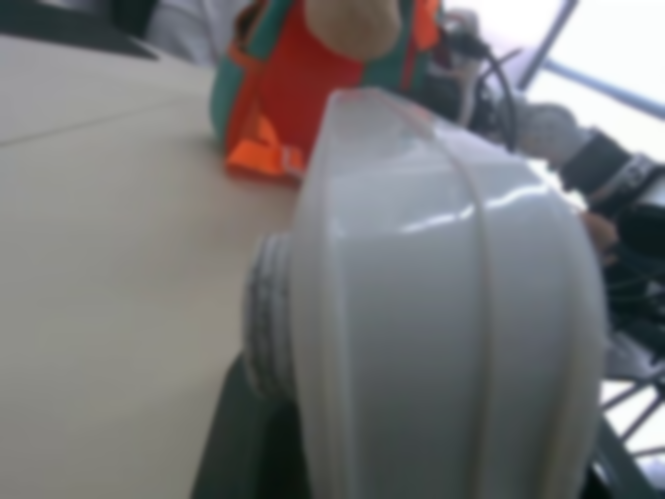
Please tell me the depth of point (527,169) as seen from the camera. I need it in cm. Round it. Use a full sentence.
The camera's distance to point (527,169) comes out to 6 cm.

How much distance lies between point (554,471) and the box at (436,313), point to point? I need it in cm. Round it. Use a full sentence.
The segment joining point (554,471) and the box at (436,313) has a length of 3 cm.

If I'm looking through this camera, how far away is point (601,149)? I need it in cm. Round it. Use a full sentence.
As far as I can tell, point (601,149) is 39 cm from the camera.

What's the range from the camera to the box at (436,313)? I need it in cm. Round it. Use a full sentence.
The distance from the camera to the box at (436,313) is 5 cm.

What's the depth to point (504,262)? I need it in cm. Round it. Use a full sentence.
The estimated depth of point (504,262) from the camera is 5 cm.

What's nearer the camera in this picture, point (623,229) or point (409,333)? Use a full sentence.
Of point (623,229) and point (409,333), the lower depth value goes to point (409,333).

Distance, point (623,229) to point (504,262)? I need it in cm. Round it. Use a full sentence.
The 3D distance between point (623,229) and point (504,262) comes to 40 cm.

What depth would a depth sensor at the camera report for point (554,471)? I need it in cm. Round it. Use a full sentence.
The scene depth at point (554,471) is 5 cm.

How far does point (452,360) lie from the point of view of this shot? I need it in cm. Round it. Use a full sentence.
From where the picture was taken, point (452,360) is about 5 cm away.

